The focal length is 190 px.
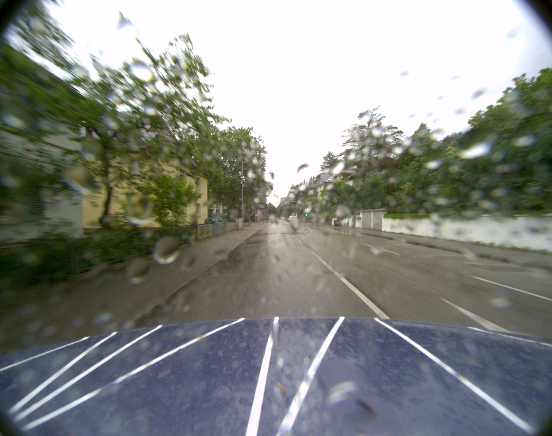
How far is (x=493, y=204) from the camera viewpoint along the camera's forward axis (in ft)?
32.5

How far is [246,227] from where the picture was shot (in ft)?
96.4

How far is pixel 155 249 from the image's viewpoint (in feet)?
25.2

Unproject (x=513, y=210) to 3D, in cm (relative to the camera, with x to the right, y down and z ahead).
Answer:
(1087, -44, 893)

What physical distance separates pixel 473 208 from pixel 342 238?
719 cm

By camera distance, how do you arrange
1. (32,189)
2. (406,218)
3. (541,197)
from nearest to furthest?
(32,189), (541,197), (406,218)

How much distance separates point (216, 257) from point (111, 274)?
3.46m

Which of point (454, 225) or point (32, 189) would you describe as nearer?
point (32, 189)

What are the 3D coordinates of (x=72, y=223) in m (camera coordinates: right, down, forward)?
(-8.63, 0.13, 8.17)

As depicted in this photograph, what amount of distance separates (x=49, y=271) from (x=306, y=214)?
6011 centimetres

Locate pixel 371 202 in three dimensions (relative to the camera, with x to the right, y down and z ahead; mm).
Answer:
(13195, -2513, 27040)

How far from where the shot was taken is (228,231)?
20.5 meters

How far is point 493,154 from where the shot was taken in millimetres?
9851

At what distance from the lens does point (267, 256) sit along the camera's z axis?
8.34m

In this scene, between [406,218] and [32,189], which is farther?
[406,218]

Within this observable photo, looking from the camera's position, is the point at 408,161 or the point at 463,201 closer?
the point at 463,201

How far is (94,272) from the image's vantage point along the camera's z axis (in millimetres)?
5053

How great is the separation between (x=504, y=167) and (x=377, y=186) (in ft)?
57.9

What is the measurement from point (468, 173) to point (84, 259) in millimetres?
16965

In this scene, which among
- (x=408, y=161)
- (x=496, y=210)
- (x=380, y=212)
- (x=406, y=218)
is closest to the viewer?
(x=496, y=210)

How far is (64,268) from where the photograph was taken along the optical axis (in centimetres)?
452

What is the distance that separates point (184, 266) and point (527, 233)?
14107 millimetres

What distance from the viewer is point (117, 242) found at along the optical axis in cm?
584
